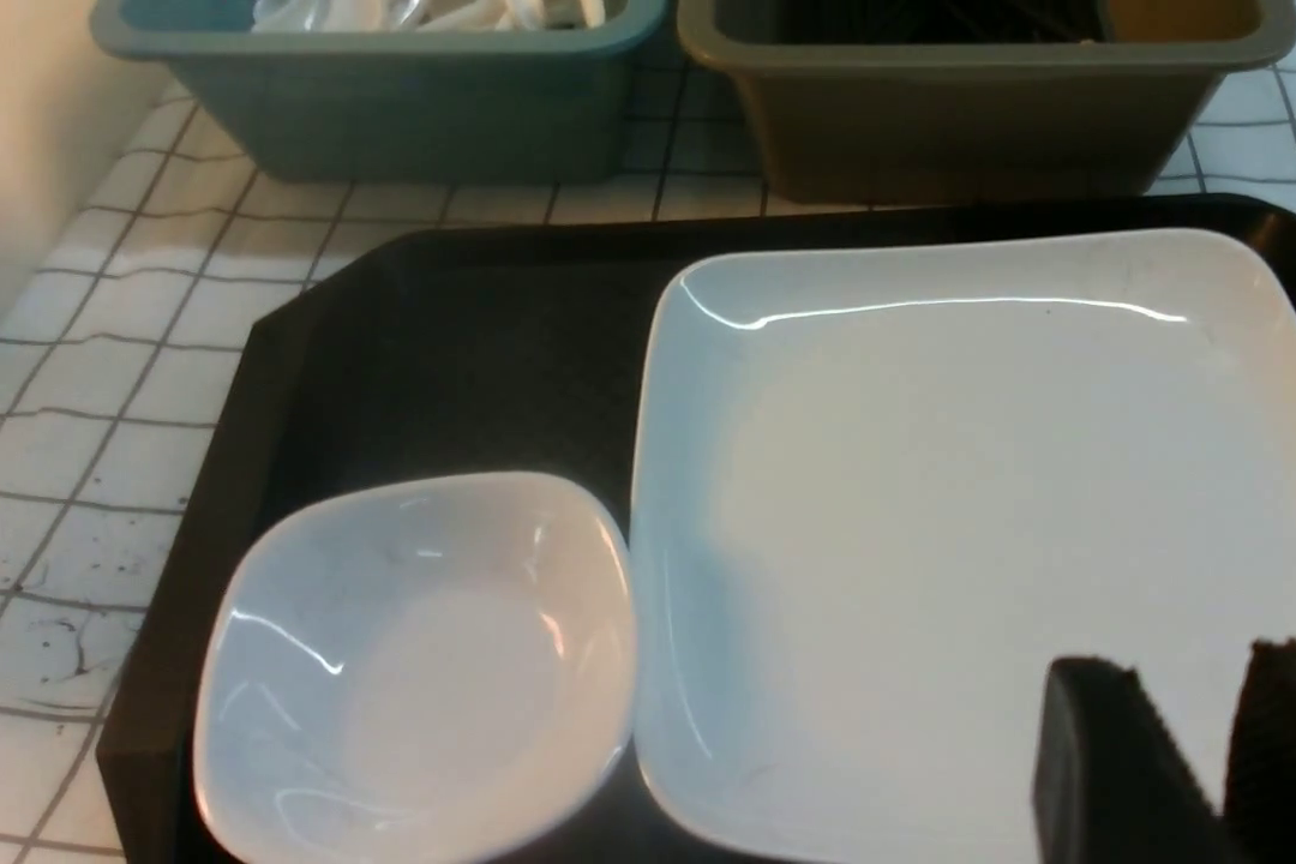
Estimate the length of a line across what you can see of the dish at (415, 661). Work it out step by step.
Physical size: about 12.6 cm
Edges: (202, 667), (634, 667)
Size in the image = 634 - 202 = 432 px
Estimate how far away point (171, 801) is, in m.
0.30
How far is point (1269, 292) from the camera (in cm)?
42.2
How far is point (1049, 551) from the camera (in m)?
0.38
